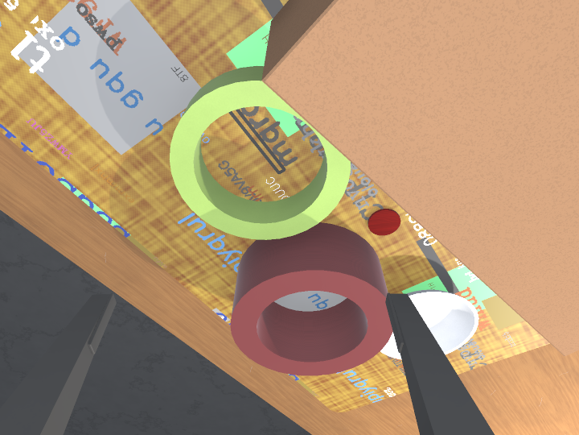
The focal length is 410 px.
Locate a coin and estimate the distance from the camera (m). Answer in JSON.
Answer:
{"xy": [383, 221], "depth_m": 0.283}

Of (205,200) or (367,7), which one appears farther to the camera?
(205,200)

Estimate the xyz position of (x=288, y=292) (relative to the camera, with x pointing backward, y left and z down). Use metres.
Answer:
(-0.258, 0.001, 0.047)

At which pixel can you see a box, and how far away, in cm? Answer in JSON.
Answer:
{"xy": [455, 128], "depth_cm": 14.3}

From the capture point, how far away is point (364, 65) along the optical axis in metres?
0.130

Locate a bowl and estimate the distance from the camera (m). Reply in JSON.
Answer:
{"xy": [441, 320], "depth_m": 0.342}

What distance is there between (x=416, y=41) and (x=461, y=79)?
0.066 ft

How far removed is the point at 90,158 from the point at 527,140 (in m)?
0.236

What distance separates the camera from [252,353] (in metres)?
0.296

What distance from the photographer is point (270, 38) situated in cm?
17.4

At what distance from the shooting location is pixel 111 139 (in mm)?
247

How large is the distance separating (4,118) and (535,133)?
0.272 meters

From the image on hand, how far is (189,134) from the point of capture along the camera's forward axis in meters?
0.219

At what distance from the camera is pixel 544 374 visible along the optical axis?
1.316 ft

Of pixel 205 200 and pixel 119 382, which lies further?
pixel 119 382

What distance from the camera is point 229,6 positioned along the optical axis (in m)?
0.204

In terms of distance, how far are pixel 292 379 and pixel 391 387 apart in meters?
0.100

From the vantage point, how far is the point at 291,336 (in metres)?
0.318

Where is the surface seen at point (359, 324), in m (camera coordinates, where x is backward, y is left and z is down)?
(-0.298, -0.051, 0.078)

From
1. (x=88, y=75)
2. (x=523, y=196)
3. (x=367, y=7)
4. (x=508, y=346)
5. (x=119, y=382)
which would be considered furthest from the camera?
(x=119, y=382)
